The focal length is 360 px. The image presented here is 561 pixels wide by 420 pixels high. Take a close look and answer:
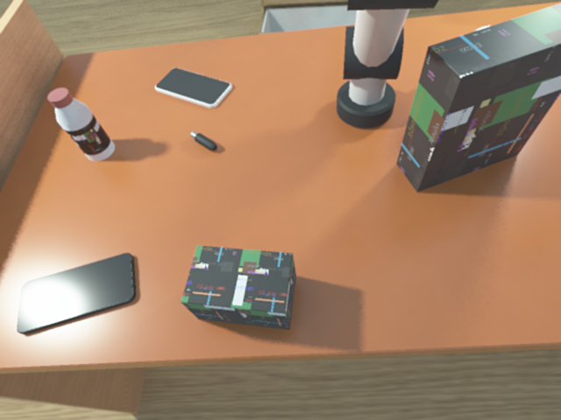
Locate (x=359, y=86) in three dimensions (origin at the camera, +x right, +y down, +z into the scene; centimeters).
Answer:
(12.1, -18.9, 54.7)

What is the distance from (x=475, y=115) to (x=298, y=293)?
0.30 m

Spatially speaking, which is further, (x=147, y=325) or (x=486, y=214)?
(x=486, y=214)

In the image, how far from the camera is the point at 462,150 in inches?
18.27

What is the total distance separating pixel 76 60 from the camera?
78.1 cm

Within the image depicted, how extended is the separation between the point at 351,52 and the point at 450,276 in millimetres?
325

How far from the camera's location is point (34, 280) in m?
0.49

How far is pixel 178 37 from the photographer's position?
203.1 cm

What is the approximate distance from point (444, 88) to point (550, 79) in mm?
134

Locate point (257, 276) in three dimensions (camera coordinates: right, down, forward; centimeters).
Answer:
(-2.6, 7.3, 39.8)

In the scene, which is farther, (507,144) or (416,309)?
(507,144)

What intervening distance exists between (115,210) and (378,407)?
85.5 centimetres

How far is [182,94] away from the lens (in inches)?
26.49

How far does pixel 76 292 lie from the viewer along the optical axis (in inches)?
18.72

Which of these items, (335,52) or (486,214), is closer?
(486,214)

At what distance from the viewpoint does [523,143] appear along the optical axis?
20.01 inches

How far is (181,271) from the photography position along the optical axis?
0.49 m
